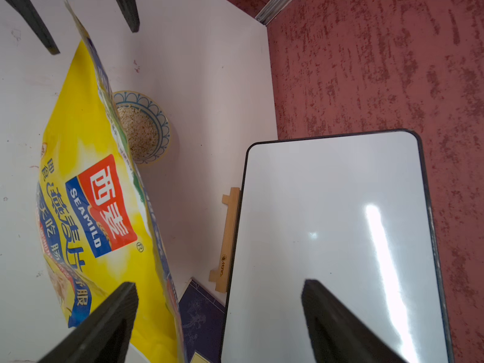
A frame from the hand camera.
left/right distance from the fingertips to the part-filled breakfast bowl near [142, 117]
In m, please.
0.138 meters to the left
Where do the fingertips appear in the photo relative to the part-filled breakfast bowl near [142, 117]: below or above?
Below
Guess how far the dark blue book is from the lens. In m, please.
0.397 meters
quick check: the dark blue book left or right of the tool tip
Left
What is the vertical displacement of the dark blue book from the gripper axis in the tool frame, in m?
0.304 meters down
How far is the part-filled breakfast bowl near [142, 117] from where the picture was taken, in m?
0.370 meters
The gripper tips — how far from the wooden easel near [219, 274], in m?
0.317 meters
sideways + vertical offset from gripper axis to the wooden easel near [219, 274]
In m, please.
0.002 meters to the right / 0.240 meters down
